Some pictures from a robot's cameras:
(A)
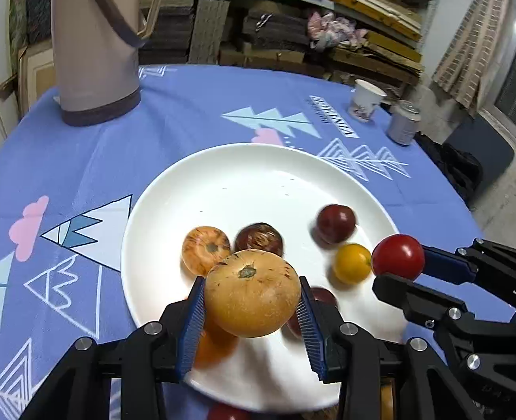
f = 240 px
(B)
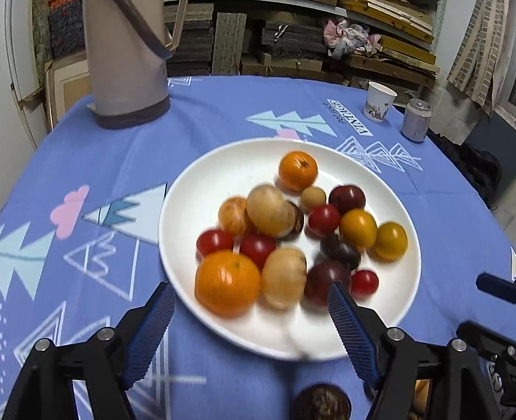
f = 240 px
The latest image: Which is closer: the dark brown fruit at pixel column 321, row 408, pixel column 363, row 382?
dark brown fruit at pixel column 321, row 408
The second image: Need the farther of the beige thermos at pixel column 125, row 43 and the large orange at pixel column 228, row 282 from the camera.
beige thermos
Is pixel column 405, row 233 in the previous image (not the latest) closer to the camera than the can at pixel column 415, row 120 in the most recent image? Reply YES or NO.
YES.
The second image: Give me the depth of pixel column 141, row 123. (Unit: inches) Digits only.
15
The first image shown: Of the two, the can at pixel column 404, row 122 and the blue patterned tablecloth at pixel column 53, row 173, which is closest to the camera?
blue patterned tablecloth
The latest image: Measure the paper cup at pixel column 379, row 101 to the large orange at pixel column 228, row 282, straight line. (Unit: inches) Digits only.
21
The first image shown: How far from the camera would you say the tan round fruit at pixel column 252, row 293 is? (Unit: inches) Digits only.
4
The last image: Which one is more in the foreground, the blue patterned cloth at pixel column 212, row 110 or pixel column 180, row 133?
pixel column 180, row 133
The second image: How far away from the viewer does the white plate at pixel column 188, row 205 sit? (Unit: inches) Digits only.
9
